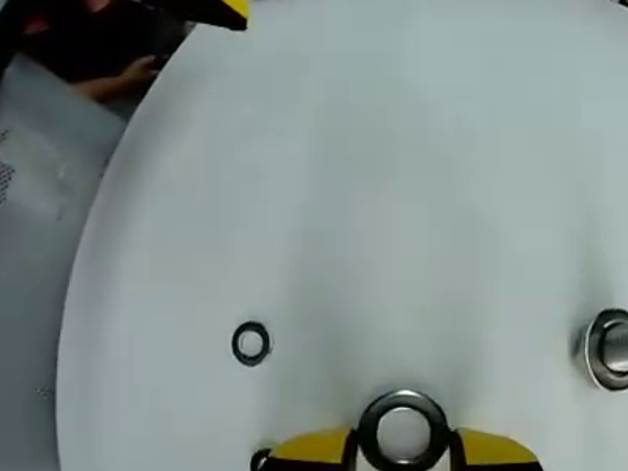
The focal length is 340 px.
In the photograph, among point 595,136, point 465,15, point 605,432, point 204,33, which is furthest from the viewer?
point 204,33

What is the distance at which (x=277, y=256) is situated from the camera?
0.496 feet

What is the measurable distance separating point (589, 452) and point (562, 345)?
0.05 m

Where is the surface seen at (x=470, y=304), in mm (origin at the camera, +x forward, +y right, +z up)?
(122, 62, -27)

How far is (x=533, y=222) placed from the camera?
0.13 m

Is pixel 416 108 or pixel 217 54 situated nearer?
pixel 416 108

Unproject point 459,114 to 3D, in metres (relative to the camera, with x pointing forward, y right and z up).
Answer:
(0.166, 0.076, 0.070)

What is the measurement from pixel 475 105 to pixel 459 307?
12.0 centimetres

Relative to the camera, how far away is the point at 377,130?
0.17 m

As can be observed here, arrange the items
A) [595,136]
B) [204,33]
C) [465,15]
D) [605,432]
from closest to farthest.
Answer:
[605,432]
[595,136]
[465,15]
[204,33]

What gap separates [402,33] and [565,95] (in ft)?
0.40

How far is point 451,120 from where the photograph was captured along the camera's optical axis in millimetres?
165

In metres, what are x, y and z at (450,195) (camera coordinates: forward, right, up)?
(0.145, 0.061, 0.020)

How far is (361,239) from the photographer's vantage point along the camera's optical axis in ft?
0.48

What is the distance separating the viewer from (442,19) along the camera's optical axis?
8.50 inches

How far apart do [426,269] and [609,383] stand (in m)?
0.09

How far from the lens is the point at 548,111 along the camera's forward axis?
0.16 metres

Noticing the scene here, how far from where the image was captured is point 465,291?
0.12 meters

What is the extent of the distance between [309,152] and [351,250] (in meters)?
0.06

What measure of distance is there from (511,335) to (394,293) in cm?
5.2

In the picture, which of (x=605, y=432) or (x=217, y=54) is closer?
(x=605, y=432)

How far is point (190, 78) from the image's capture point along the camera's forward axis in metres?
0.24

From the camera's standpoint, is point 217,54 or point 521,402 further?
point 217,54
